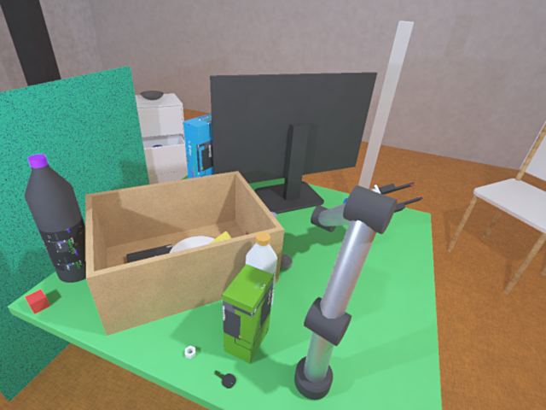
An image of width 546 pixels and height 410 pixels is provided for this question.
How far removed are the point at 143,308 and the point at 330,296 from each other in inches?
16.14

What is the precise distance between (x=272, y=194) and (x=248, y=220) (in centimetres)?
27.5

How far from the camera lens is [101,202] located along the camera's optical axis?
0.81 m

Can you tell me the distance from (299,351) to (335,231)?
17.24 inches

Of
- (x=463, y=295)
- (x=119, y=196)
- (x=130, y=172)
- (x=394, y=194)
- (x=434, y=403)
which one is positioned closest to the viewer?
(x=434, y=403)

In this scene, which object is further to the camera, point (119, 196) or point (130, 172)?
point (130, 172)

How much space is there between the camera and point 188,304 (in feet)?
2.37

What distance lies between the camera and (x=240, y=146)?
97.3 centimetres

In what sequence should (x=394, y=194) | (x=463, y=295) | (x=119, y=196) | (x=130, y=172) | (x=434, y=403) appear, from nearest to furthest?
1. (x=434, y=403)
2. (x=119, y=196)
3. (x=130, y=172)
4. (x=463, y=295)
5. (x=394, y=194)

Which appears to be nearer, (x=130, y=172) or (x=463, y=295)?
(x=130, y=172)

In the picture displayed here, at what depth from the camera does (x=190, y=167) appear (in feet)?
3.18

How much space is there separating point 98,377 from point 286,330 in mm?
1006

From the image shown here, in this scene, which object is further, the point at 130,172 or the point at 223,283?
the point at 130,172

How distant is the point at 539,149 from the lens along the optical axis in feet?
6.09

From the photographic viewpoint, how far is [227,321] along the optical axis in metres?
0.60

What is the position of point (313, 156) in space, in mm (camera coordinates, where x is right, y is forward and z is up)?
(141, 1111, 167)

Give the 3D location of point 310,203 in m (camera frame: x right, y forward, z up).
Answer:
(0.131, 1.126, 0.004)

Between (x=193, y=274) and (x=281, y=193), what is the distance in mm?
562

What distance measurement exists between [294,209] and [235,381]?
1.980 feet

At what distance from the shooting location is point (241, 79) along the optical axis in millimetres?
867

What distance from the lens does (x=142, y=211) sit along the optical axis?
0.87 m

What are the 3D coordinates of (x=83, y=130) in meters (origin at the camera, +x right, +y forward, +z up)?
(-0.699, 1.178, 0.275)

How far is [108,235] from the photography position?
0.86m
